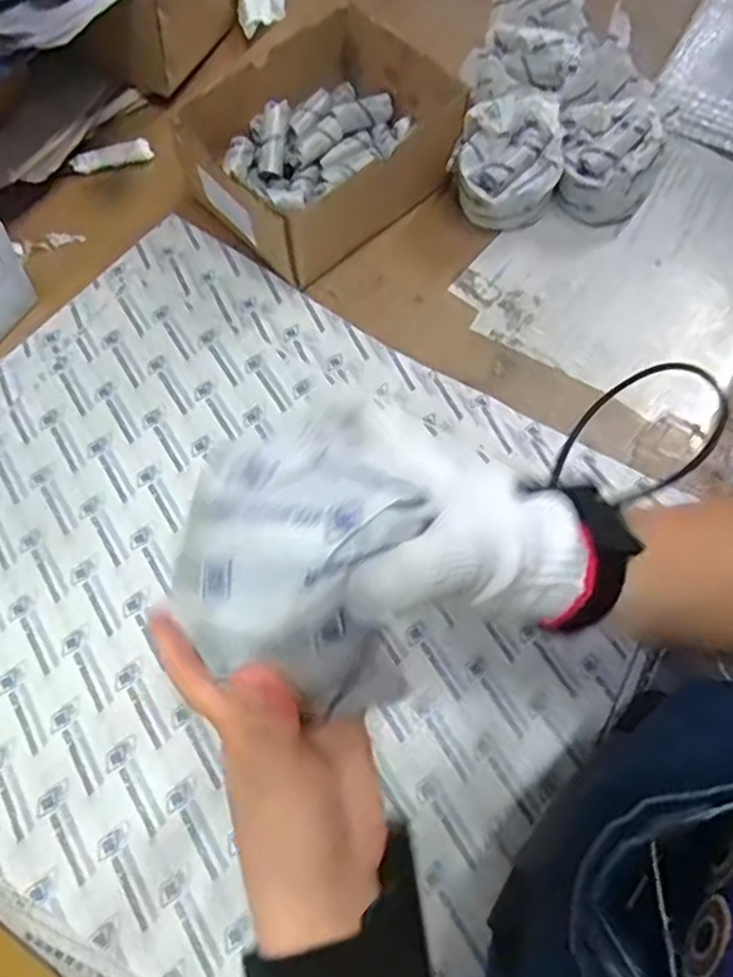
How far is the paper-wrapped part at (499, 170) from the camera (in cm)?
60.5
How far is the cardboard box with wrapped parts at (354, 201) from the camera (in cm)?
61.1
